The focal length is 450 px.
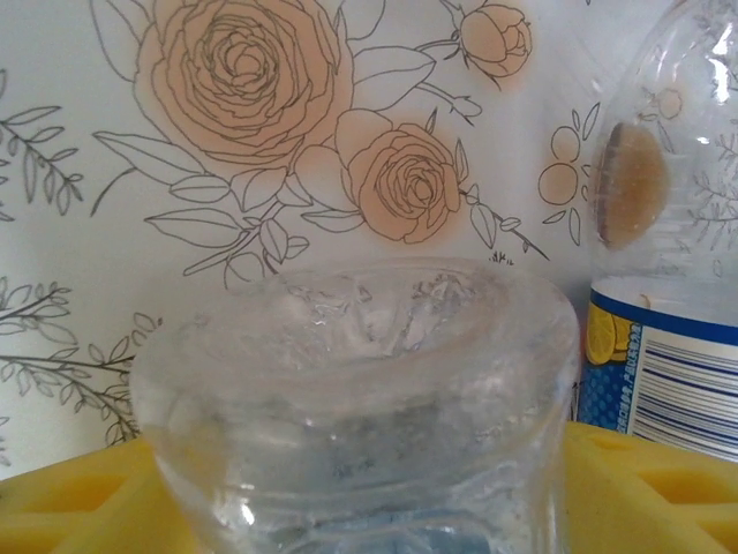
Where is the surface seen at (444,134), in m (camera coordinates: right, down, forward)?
(0.017, -0.033, 0.104)

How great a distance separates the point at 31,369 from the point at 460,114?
104mm

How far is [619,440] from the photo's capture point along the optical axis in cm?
8.0

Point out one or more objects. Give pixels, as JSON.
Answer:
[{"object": "clear bottle", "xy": [356, 381]}]

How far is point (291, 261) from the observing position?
98 millimetres

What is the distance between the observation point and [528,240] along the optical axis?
11.7cm

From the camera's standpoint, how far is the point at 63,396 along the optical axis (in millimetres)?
88

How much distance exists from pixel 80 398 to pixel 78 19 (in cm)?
7.1

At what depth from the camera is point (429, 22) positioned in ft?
0.321

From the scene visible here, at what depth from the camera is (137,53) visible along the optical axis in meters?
0.081

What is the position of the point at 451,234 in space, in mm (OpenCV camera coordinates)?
(19, -10, 110)

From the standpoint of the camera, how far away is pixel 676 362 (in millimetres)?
86

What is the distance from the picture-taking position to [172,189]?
88 mm

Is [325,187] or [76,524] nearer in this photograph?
[76,524]

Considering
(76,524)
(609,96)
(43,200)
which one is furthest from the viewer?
(609,96)

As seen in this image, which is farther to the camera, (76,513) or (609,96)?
(609,96)

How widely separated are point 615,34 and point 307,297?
10.3 cm
